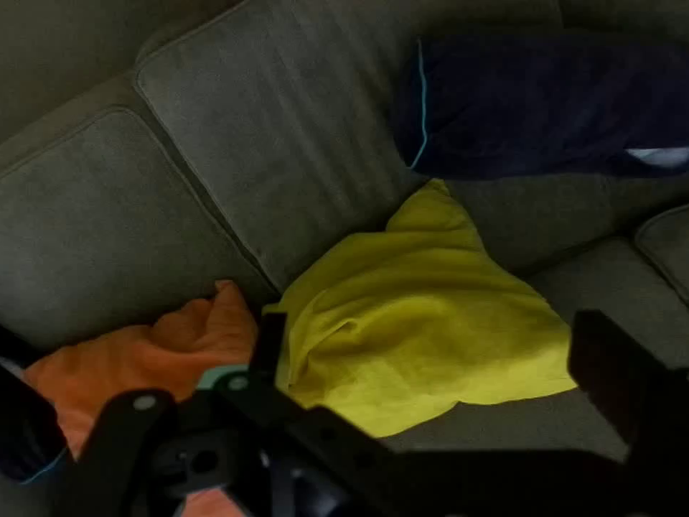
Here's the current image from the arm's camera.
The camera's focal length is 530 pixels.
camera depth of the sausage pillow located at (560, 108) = 631 mm
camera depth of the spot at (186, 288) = 898 mm
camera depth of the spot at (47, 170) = 781 mm
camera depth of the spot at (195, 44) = 716 mm
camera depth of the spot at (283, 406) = 103 mm
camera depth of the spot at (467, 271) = 708 mm
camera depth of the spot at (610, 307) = 758 mm
